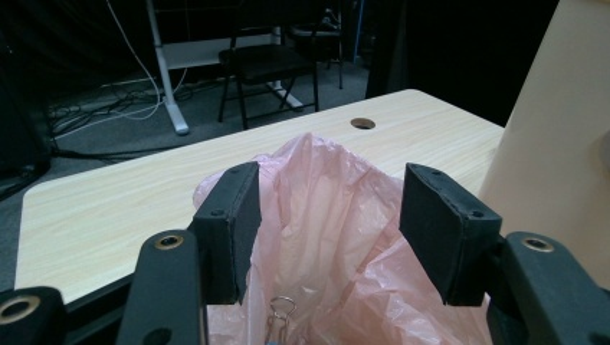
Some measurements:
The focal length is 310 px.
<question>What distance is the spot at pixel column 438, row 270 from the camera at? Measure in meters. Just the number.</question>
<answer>0.08</answer>
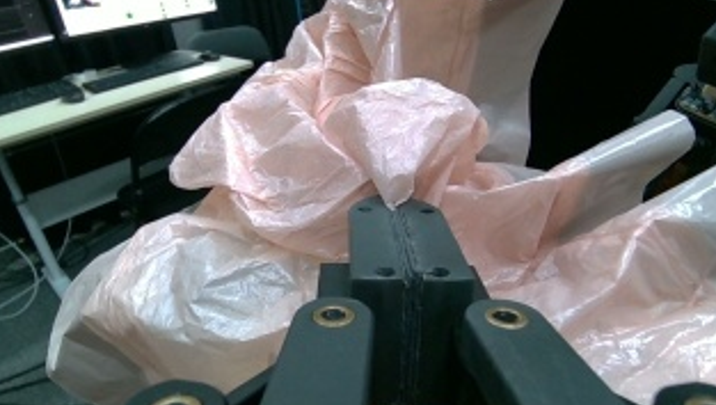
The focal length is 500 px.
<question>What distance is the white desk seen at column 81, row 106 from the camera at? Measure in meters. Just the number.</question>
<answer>1.63</answer>
